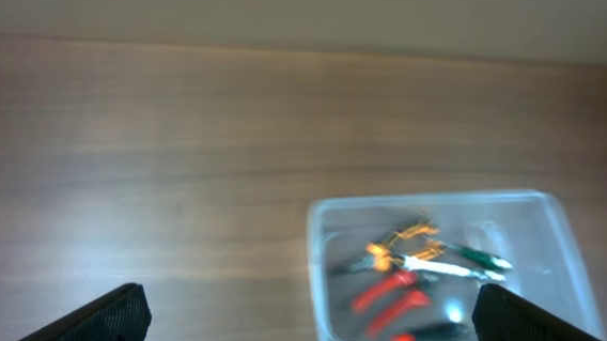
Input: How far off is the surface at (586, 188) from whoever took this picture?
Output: The depth is 21.7 in.
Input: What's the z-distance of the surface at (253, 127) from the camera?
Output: Maybe 21.0 in.
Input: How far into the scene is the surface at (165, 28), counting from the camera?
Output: That's 21.5 in.
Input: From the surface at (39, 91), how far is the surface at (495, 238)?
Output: About 27.9 in.
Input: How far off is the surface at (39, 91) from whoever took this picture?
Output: Maybe 20.5 in.
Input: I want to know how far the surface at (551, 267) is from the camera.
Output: The surface at (551, 267) sits about 19.4 in away.
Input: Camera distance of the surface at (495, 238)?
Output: The surface at (495, 238) sits about 19.8 in away.
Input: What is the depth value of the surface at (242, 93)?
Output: 21.8 in or so.
